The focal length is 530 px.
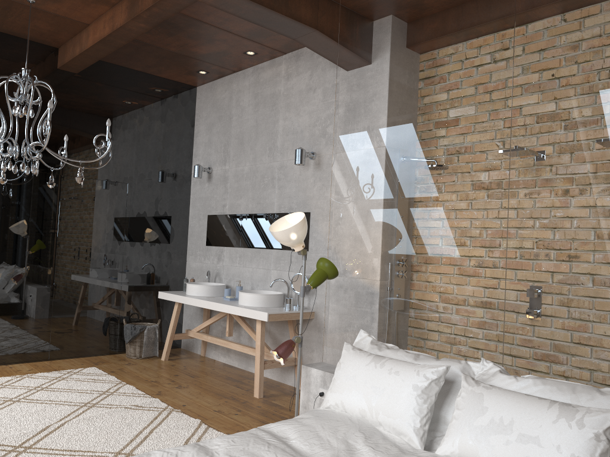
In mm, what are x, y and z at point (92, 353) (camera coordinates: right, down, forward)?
(-2395, 1414, 5957)

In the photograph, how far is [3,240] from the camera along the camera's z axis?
5344mm

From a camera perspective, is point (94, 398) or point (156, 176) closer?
point (94, 398)

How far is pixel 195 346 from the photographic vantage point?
6.46 meters

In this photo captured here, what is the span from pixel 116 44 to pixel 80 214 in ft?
6.47

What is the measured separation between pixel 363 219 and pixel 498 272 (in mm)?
1075

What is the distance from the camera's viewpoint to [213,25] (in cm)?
492

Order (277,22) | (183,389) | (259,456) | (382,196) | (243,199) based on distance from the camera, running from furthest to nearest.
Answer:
(243,199), (183,389), (277,22), (382,196), (259,456)

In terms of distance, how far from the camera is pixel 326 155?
16.3 ft

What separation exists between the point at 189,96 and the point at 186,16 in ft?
6.86

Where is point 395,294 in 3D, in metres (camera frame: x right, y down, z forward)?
(0.60, 0.43, 3.49)

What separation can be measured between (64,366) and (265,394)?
223cm

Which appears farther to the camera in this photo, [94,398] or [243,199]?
[243,199]

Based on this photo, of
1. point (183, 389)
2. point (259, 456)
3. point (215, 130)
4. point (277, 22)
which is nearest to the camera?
point (259, 456)

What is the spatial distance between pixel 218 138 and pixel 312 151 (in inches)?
67.7

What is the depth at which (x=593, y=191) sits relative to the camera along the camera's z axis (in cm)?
263

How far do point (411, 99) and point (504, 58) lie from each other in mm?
657

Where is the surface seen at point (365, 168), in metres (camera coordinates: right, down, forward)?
(0.43, -0.43, 3.76)

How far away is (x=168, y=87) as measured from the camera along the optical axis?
21.6 ft

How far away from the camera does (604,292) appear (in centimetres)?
256

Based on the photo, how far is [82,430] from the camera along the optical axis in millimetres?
3629

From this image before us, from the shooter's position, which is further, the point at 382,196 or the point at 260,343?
the point at 260,343

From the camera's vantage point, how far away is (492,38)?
3093mm
